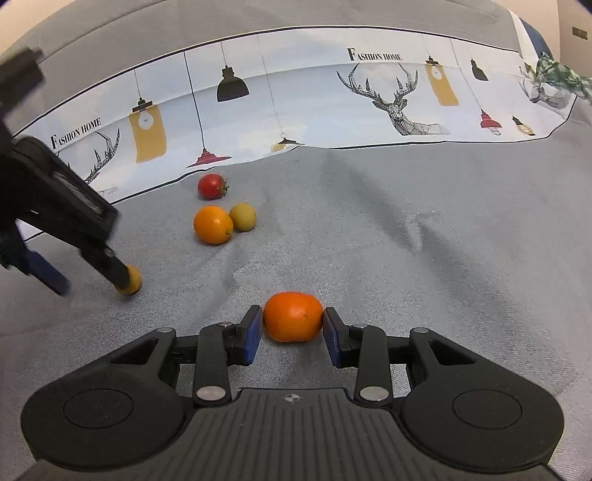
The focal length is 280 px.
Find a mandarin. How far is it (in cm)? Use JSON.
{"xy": [293, 316], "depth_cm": 13.6}
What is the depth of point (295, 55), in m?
0.414
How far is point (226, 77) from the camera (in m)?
0.408
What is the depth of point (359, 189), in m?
0.285
